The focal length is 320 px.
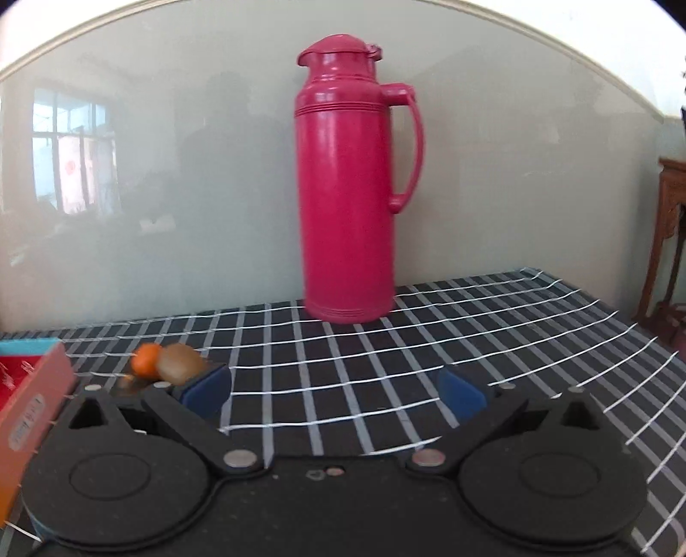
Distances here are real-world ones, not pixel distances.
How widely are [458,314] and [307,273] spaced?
0.726 feet

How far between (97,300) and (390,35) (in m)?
0.681

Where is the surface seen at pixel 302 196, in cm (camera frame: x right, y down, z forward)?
(-4.3, -12.5, 40.2)

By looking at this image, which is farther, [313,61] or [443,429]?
[313,61]

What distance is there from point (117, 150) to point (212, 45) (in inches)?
8.74

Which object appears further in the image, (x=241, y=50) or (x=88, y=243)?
(x=88, y=243)

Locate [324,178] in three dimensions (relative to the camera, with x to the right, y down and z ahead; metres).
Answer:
(-0.013, -0.138, 0.372)

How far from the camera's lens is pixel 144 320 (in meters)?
0.445

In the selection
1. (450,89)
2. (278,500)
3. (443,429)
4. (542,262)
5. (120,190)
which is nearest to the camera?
(278,500)

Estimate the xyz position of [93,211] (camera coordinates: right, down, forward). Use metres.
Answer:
(-0.401, -0.133, 0.407)

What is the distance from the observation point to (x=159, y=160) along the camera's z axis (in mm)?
408

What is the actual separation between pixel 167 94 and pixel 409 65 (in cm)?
39.2

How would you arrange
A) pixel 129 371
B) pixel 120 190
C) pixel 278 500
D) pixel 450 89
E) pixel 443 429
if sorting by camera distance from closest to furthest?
pixel 278 500 < pixel 443 429 < pixel 129 371 < pixel 120 190 < pixel 450 89

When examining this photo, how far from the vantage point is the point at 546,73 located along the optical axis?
45.4 centimetres

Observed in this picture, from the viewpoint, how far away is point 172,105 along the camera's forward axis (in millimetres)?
381

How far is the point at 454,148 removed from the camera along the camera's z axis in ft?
1.600

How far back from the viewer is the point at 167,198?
432 mm

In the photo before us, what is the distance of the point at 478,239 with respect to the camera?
0.556m

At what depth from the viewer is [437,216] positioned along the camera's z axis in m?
0.526

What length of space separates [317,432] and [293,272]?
30.8 centimetres

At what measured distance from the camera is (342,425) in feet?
0.833

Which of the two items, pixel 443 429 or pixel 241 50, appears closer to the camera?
pixel 443 429

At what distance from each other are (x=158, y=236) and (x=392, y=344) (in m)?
0.387
